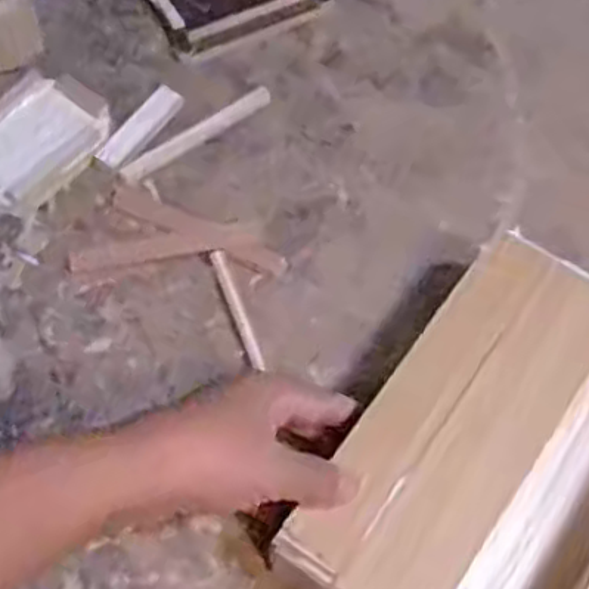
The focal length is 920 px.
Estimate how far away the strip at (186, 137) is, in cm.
61.2
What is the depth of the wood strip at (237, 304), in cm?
55.0
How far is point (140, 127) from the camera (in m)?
0.61
